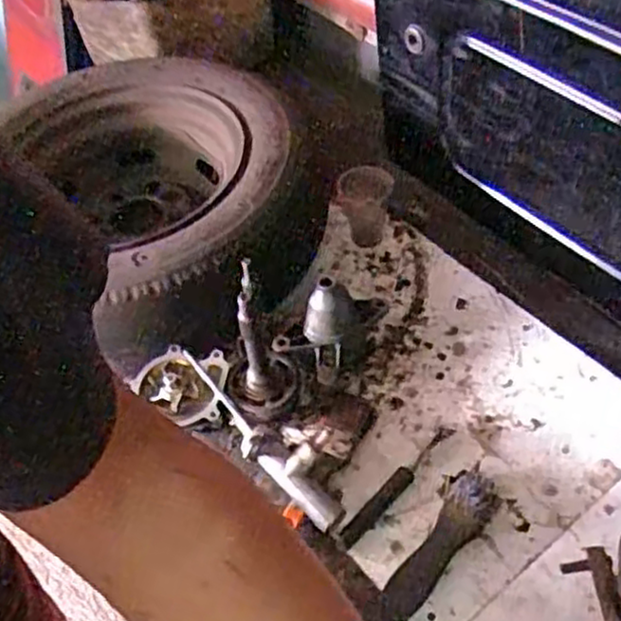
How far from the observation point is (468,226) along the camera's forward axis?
0.966 m

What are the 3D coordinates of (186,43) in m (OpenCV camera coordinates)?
(-0.177, -0.381, 1.050)

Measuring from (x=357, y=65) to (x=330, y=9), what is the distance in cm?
9.4

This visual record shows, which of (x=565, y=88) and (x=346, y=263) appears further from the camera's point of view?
(x=346, y=263)

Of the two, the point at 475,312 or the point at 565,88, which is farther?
the point at 475,312

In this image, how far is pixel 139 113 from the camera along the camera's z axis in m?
1.059

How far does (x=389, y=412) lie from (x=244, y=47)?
0.597 meters

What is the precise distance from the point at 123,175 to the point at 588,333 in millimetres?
692

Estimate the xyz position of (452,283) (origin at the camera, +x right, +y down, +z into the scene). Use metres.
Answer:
(0.176, -0.033, 0.912)

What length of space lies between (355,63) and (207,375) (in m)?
0.619

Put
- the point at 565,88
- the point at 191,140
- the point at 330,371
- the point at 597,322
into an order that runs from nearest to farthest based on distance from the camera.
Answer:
the point at 565,88 → the point at 330,371 → the point at 597,322 → the point at 191,140

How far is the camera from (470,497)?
72.8cm

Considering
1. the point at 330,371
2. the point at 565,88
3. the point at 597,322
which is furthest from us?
the point at 597,322

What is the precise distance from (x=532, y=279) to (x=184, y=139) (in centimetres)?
51.0

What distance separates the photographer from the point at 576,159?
771 mm

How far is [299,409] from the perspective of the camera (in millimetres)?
794

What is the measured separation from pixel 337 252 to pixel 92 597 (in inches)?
32.42

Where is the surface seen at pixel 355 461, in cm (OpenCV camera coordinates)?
(4.7, 15.8, 77.0)

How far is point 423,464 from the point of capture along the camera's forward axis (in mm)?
762

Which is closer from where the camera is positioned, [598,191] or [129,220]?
[598,191]

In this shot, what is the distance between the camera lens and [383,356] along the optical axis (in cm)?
85.2

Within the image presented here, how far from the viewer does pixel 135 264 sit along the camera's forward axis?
795 mm

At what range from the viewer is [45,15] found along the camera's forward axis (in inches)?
52.41
